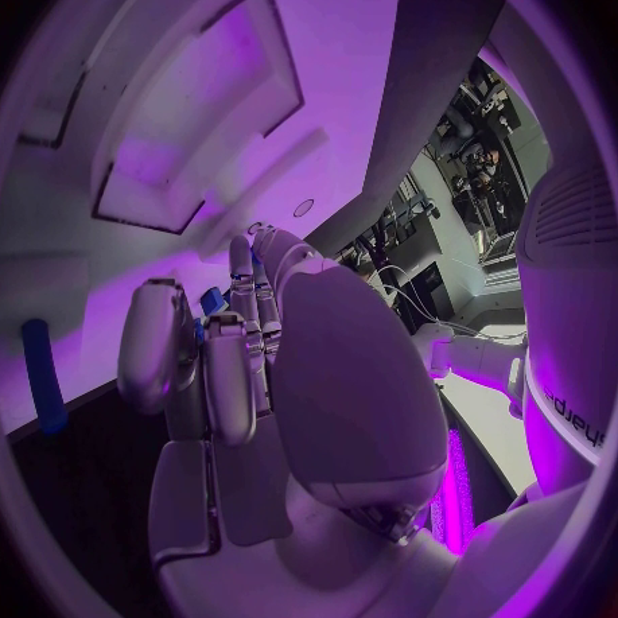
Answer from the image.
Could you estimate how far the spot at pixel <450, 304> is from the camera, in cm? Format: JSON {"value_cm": 260.5}
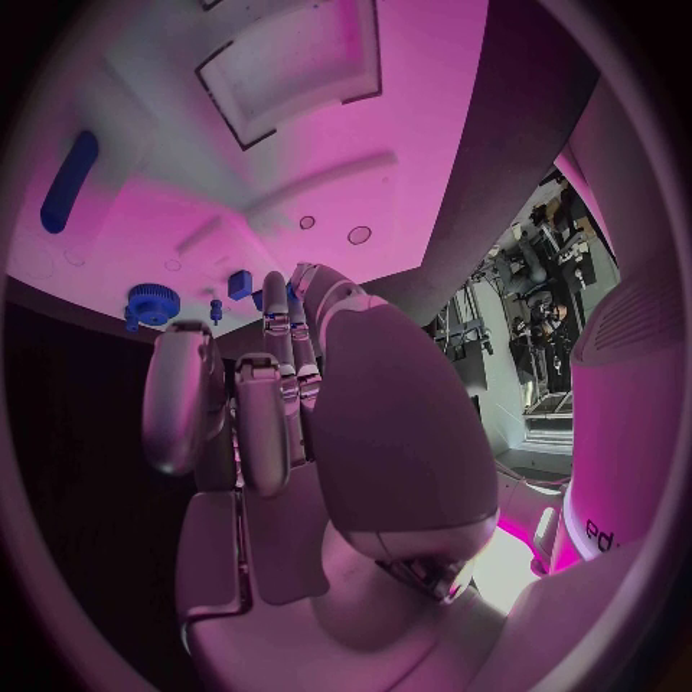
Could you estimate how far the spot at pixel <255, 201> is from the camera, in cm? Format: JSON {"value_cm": 11.2}
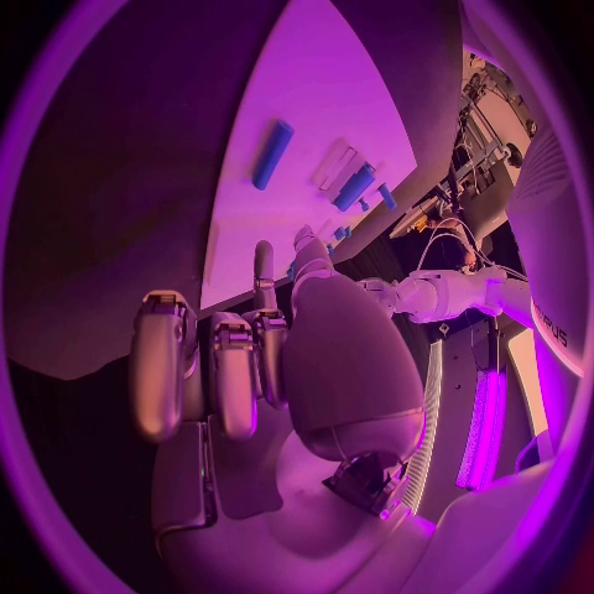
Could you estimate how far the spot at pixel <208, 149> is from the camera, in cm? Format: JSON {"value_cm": 9.1}
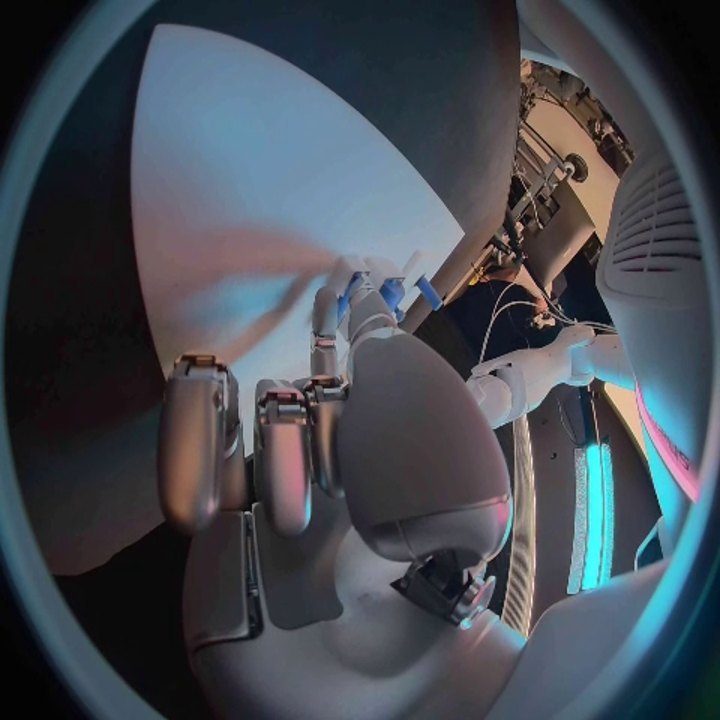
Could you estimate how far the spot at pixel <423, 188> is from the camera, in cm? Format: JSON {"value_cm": 12.3}
